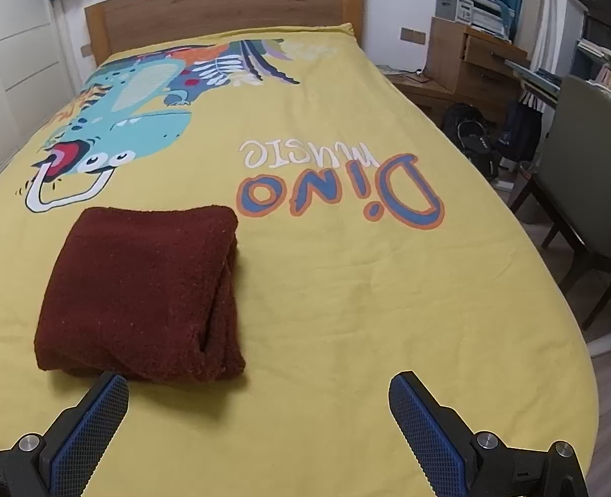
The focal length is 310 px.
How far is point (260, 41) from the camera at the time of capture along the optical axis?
4.061ft

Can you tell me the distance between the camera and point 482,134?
1476mm

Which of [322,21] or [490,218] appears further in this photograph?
[322,21]

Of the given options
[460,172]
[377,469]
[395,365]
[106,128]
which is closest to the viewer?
[377,469]

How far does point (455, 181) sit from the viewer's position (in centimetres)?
59.7

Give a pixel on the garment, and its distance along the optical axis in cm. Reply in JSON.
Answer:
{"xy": [146, 295], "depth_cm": 28.6}

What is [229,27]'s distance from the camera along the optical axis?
1351 mm

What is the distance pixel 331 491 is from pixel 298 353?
0.152 meters

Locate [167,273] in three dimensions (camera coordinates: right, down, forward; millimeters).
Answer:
(-141, 24, 301)

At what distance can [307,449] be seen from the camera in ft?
0.829

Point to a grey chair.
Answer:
(593, 178)

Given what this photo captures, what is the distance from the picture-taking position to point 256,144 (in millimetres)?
633

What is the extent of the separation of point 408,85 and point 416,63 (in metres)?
0.424

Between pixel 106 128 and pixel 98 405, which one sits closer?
pixel 98 405

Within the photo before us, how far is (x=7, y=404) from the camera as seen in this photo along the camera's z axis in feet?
0.718

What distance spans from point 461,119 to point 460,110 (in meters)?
0.050

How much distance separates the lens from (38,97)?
1107 mm

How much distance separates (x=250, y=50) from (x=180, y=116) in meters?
0.672

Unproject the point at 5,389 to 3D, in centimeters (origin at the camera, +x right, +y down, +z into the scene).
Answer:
(-38.3, 17.3, 23.1)
